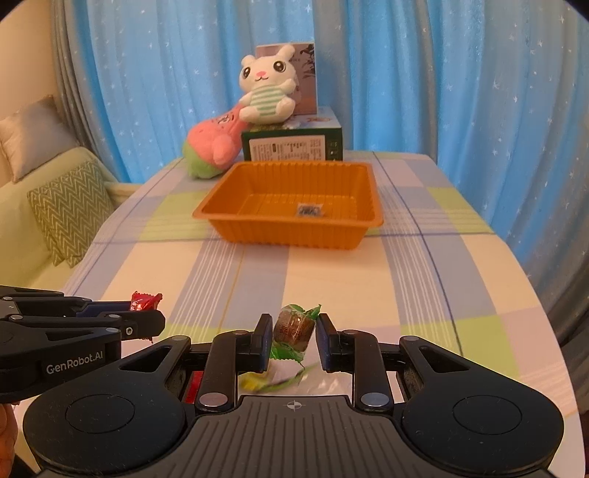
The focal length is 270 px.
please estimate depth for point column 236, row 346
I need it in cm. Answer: Around 8.8 cm.
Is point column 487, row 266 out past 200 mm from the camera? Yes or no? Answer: yes
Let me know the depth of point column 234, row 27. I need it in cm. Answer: It's 65.7 cm away.
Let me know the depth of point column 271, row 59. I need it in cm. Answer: Somewhere near 46.2 cm.
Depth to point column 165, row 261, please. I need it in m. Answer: The depth is 0.416 m.
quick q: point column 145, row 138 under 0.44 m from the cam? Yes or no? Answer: no
